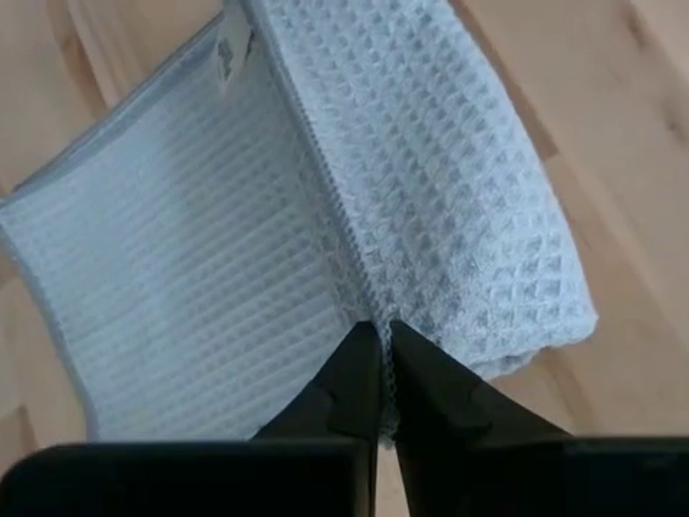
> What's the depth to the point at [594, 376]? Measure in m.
~0.157 meters.
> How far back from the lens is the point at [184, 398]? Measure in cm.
~20.2 centimeters.
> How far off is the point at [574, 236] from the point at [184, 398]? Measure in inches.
~6.7 inches.
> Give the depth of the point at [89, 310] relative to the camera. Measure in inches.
~8.9 inches.
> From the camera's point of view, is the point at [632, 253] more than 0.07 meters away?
Yes.
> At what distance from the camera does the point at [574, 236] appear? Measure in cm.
~16.0 centimeters.
